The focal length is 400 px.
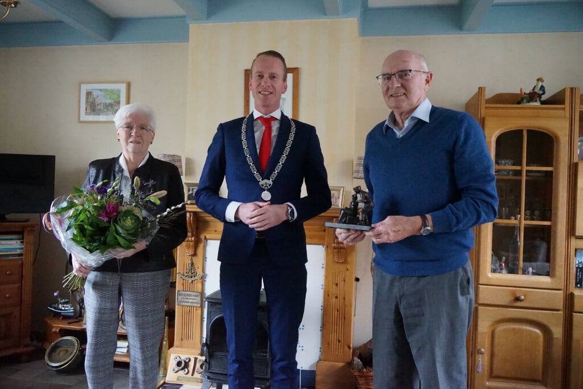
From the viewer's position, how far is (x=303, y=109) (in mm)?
2977

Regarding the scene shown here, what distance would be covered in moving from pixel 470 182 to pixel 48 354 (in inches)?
124

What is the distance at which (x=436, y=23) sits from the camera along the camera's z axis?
126 inches

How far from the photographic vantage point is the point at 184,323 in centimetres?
292

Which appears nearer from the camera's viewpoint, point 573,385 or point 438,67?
point 573,385

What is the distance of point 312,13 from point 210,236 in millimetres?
1803

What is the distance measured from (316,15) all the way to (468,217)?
223 centimetres

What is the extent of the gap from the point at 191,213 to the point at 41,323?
2118 mm

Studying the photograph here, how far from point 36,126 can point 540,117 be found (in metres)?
4.22

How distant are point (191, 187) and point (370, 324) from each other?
71.2 inches

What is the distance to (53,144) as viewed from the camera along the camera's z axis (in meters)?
3.70

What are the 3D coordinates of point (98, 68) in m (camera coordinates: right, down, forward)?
(-1.75, -1.15, 3.63)

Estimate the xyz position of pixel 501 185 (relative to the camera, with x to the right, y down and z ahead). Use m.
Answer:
(1.50, -0.06, 2.86)

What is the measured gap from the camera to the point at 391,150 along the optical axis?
4.58 feet

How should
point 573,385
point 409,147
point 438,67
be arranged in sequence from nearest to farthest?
point 409,147 < point 573,385 < point 438,67

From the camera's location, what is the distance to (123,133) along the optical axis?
1682 millimetres

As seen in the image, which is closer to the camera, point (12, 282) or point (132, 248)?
point (132, 248)

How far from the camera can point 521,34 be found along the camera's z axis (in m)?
3.14

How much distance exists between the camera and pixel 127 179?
1674mm

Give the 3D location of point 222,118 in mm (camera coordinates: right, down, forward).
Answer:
(-528, -580, 3049)

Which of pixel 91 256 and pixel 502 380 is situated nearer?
pixel 91 256

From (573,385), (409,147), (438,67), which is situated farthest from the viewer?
(438,67)

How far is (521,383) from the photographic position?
8.99ft
